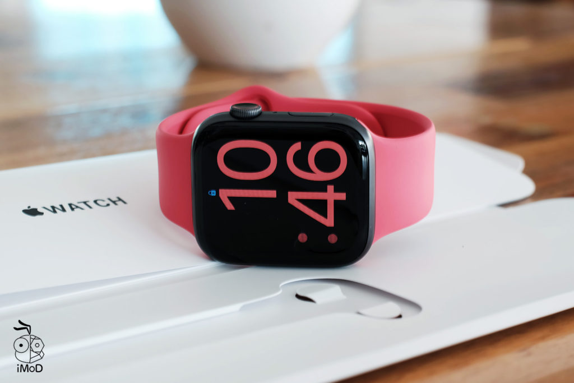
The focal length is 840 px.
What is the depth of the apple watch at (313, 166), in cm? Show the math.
Endpoints: (158, 171), (434, 183)
True size ≈ 7.6 cm
Size in the image = √((434 − 158)² + (183 − 171)²) = 276 px
Depth = focal length × true size / size in the image = 840 × 7.6 / 276 = 23.1 cm
